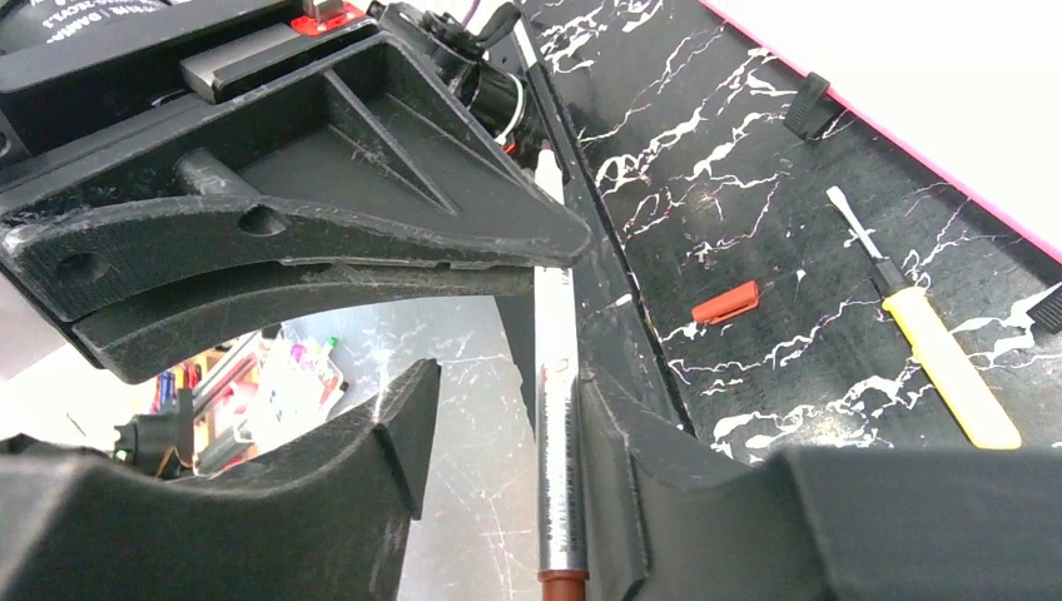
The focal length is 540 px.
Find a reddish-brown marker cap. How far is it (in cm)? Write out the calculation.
Pixel: (726, 303)
Endpoints: (694, 321), (759, 291)
Span in the image = sqrt((759 - 694)^2 + (321 - 291)^2) = 72 px
Actual span ≈ 4.3 cm
Depth = focal length * actual span / span in the image = 540 * 4.3 / 72 = 32.2 cm
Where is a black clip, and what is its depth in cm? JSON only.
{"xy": [812, 107], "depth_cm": 28.8}
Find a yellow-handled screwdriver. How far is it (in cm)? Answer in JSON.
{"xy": [946, 369], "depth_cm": 24.9}
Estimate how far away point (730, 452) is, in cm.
32.4
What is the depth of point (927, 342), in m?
0.255
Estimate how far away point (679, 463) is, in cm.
7.3
